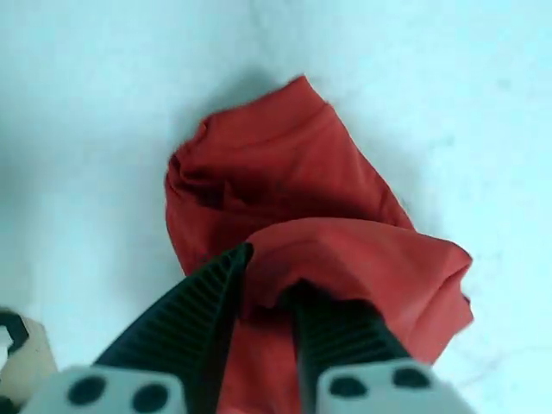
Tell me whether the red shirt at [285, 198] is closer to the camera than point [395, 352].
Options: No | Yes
No
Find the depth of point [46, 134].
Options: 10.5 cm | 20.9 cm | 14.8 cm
20.9 cm
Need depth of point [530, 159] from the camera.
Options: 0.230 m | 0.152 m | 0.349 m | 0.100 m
0.230 m
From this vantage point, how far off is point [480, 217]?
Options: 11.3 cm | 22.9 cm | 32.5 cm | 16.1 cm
22.9 cm
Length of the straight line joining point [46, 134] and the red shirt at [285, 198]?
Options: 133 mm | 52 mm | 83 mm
133 mm
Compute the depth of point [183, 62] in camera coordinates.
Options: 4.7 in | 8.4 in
8.4 in
